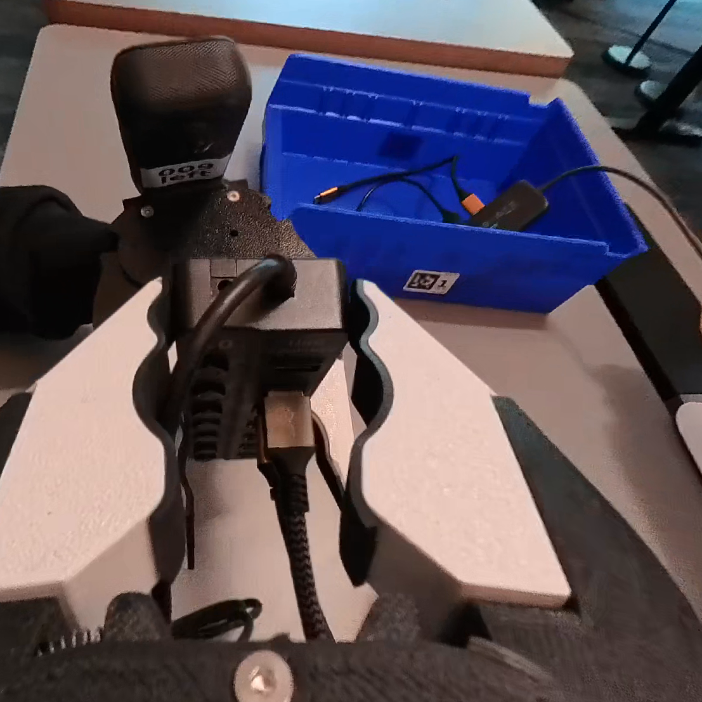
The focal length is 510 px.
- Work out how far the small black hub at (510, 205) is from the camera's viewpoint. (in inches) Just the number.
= 18.4
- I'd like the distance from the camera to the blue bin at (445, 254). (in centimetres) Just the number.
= 42.3
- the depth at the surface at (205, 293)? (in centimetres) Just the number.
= 12.0
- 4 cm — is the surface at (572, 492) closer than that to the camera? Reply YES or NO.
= NO
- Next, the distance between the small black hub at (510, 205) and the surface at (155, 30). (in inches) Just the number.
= 19.8
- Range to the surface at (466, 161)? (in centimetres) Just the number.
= 58.5
